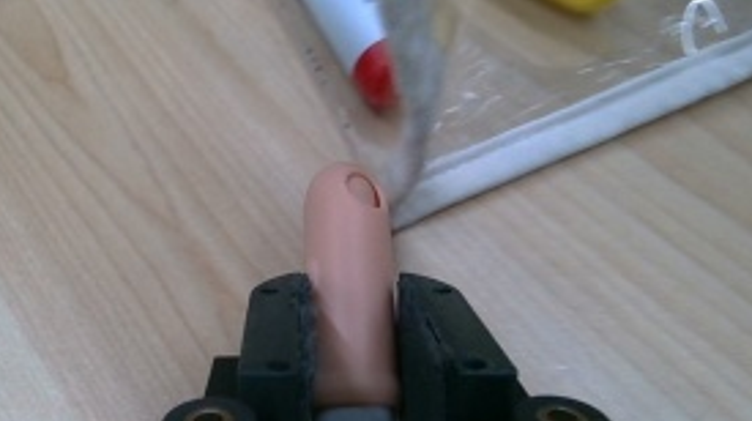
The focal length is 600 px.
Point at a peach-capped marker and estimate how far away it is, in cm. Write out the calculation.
Position in the image: (348, 282)
Opposite edges: (313, 285), (392, 285)
Apparent size = 392 - 313 = 79 px
Physical size: about 1.3 cm
Distance = focal length * physical size / apparent size = 600 * 1.3 / 79 = 9.9 cm
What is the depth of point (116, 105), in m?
0.147
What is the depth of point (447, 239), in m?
0.130
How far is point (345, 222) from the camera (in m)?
0.103
